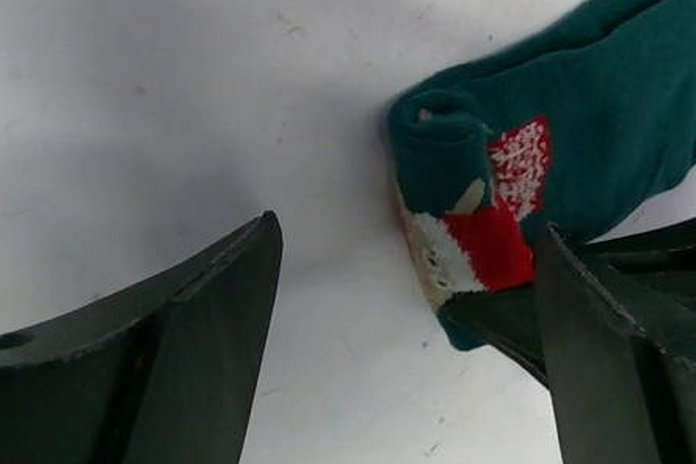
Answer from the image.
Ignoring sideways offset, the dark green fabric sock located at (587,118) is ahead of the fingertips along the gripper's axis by 5.3 centimetres.
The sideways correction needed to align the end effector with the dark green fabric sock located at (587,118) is 5.5 centimetres right.
